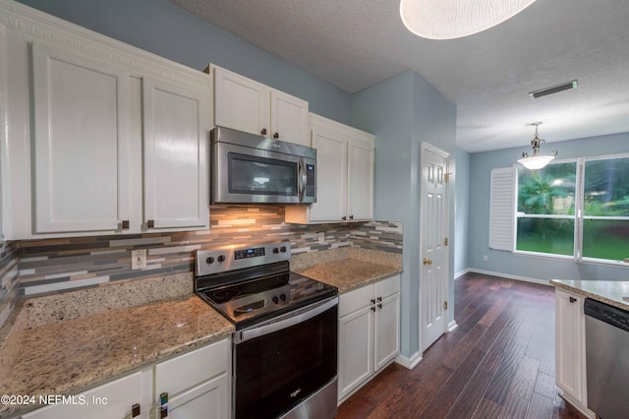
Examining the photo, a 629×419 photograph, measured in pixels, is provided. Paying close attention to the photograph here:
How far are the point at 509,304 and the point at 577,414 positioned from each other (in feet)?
7.61

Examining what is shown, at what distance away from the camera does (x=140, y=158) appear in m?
1.22

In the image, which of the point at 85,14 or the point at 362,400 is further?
the point at 362,400

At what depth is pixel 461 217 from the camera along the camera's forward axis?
17.6ft

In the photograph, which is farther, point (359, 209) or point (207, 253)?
point (359, 209)

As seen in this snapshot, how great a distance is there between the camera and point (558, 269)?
4.58m

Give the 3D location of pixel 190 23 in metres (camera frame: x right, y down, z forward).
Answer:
(-0.86, -1.29, 1.69)

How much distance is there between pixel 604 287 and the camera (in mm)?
1735

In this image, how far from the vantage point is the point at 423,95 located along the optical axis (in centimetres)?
244

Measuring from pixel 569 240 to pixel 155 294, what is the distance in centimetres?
646

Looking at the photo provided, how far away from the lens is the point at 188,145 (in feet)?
4.49

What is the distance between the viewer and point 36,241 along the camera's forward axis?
1187 mm

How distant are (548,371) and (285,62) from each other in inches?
147

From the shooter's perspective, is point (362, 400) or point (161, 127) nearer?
point (161, 127)

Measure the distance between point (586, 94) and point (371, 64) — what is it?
8.30ft

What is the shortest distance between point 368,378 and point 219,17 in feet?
9.81

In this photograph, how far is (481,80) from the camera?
246 cm

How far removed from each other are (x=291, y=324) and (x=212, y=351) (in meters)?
0.44

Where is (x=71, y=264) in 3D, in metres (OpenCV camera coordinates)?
(-1.25, 0.28, 1.25)

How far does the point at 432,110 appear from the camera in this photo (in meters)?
2.61

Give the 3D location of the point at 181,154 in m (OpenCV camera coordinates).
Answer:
(-0.73, -0.30, 1.35)

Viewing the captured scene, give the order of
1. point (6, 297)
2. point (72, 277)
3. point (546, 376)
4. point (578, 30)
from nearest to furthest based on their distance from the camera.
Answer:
point (6, 297)
point (72, 277)
point (578, 30)
point (546, 376)

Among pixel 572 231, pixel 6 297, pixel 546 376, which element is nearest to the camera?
pixel 6 297
